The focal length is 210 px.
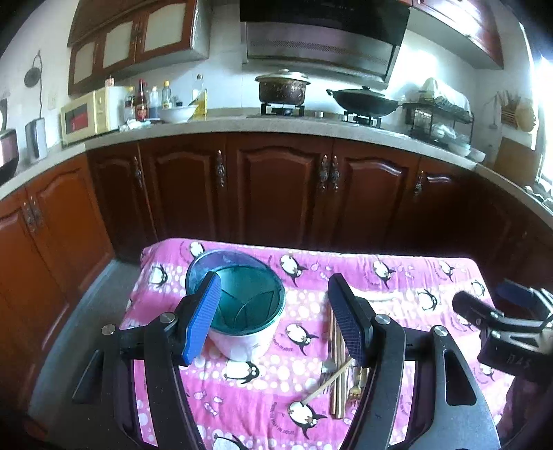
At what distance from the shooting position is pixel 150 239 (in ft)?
3.244

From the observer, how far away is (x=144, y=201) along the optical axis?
874mm

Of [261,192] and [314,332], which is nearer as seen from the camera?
[314,332]

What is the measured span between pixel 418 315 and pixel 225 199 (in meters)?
0.783

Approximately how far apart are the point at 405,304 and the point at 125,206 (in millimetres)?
1181

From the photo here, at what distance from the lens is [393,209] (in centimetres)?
83.8

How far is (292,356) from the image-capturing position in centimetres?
28.6

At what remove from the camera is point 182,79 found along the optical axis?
1.039 m

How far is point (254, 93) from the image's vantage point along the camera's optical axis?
1102 mm

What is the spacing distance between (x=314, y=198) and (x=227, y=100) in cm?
84.7

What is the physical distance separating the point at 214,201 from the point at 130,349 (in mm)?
845

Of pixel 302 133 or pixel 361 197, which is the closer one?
pixel 302 133

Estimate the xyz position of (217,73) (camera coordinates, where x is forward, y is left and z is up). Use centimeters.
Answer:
(102.9, 34.3, 94.1)

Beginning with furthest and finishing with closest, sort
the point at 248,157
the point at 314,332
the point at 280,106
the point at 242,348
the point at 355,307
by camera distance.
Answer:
the point at 280,106
the point at 248,157
the point at 314,332
the point at 242,348
the point at 355,307

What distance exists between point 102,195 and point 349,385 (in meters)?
1.267

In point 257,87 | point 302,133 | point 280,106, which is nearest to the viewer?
point 302,133

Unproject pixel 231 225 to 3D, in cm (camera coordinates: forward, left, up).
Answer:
(92.7, 18.3, 0.5)

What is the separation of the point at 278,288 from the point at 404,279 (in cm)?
30.0

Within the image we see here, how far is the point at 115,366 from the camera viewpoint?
4.9 cm

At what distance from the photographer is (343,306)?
3.74 inches

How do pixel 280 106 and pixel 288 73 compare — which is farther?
pixel 280 106

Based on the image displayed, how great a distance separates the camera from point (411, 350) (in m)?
0.063

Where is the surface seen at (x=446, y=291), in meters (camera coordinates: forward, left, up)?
(0.354, -0.399, -0.150)
